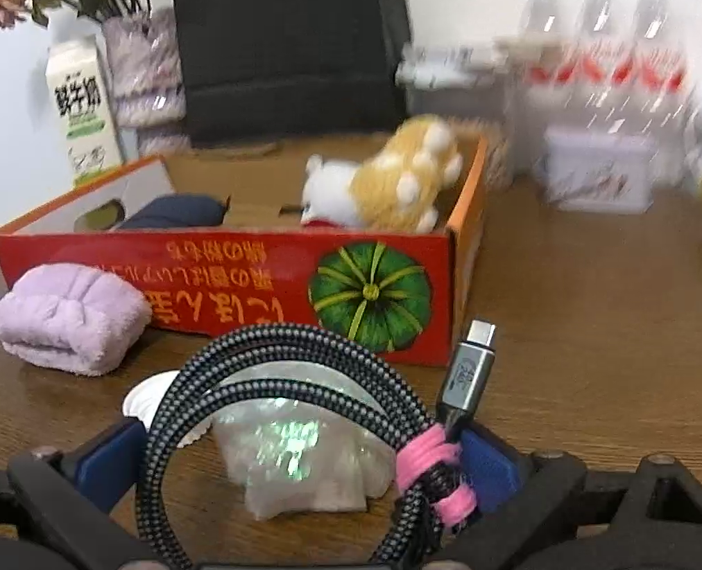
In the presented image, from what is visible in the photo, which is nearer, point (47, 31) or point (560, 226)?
point (560, 226)

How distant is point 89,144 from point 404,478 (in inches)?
24.60

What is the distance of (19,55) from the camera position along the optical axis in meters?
0.75

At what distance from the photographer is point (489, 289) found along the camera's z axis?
31.7cm

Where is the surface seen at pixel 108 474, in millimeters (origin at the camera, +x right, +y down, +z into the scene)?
(-54, 43, 101)

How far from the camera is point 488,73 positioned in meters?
0.43

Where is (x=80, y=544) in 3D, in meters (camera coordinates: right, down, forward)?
(-0.036, 0.035, 0.056)

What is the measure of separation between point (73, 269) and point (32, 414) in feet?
0.29

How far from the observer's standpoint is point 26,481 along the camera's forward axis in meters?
0.07

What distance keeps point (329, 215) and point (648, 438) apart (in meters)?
0.28

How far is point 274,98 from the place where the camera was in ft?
1.73

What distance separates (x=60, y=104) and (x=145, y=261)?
441 millimetres

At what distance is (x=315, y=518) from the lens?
0.17 m

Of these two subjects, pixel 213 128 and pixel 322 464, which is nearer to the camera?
pixel 322 464

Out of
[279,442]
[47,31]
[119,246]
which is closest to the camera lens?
[279,442]

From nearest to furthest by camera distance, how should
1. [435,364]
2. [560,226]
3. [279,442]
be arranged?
1. [279,442]
2. [435,364]
3. [560,226]

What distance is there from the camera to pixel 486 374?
130 mm

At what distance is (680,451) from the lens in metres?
0.17

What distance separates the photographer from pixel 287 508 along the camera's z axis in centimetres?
16.0

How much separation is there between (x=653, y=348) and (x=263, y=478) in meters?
0.21

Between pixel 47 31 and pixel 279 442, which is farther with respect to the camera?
pixel 47 31

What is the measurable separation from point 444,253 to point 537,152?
0.36 metres

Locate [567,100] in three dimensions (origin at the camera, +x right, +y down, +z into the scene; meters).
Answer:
(0.228, -0.191, 0.480)
